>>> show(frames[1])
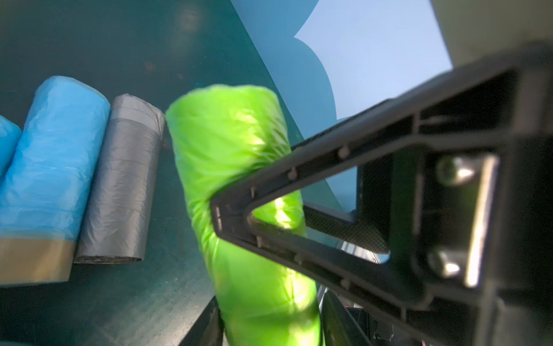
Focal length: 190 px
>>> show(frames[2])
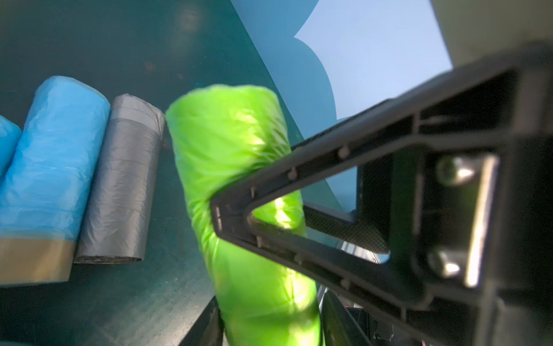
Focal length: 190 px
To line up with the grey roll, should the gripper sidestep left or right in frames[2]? left
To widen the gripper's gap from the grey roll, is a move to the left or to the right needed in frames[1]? right
